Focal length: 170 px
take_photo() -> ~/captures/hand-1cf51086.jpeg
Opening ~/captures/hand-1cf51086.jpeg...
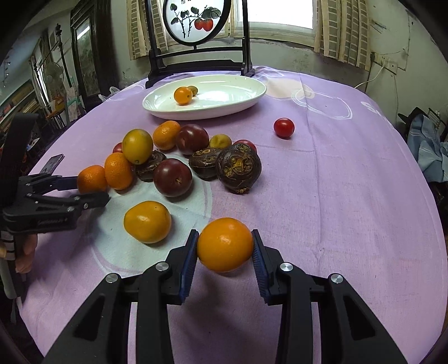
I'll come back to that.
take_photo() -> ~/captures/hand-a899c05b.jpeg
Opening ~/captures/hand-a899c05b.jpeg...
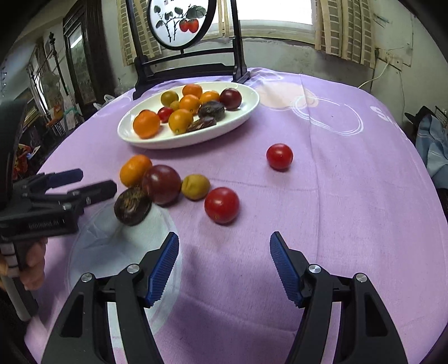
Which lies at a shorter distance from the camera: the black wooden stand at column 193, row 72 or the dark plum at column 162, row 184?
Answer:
dark plum
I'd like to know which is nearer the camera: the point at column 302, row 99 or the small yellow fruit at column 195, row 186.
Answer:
small yellow fruit at column 195, row 186
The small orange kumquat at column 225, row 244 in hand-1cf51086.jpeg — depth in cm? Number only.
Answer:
9.5
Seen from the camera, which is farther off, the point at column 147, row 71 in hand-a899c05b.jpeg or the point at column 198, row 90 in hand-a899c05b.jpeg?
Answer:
point at column 147, row 71 in hand-a899c05b.jpeg
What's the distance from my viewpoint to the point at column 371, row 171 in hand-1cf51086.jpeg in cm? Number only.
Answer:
17.6
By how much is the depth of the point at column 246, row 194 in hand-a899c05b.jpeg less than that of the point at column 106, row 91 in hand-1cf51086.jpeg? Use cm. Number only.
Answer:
92.5
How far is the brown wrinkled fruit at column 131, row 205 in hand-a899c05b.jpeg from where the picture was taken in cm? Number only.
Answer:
15.4
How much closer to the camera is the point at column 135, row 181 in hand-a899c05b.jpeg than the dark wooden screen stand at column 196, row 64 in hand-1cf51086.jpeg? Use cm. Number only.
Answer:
28.8
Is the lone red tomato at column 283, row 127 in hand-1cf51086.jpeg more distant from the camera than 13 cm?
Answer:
yes
